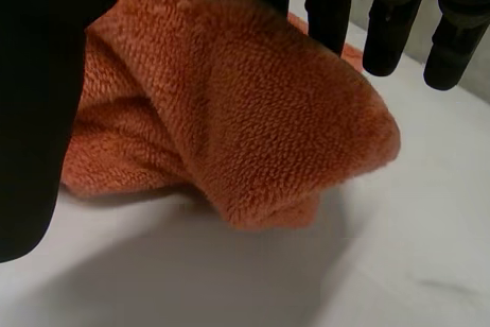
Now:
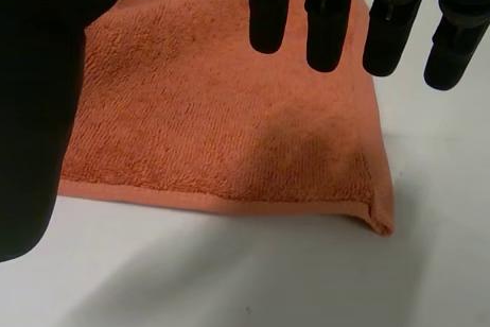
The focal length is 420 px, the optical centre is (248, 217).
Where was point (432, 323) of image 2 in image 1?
out of view
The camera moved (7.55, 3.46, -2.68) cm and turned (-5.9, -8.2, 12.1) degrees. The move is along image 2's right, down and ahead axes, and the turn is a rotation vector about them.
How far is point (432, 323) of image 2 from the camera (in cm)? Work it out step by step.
In image 1: out of view, so can't triangulate
Depth ≈ 15.4 cm
